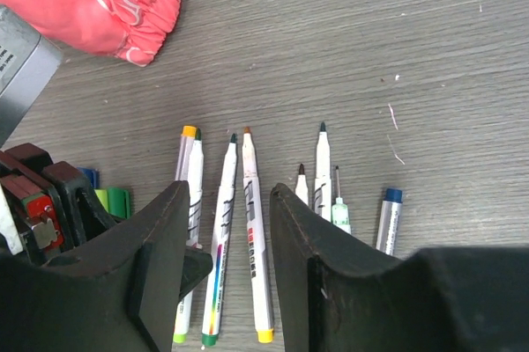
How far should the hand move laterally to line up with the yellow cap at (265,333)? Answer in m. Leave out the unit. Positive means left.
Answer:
-0.022
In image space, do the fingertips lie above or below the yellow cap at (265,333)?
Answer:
above
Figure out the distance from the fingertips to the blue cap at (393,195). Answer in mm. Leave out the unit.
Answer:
117
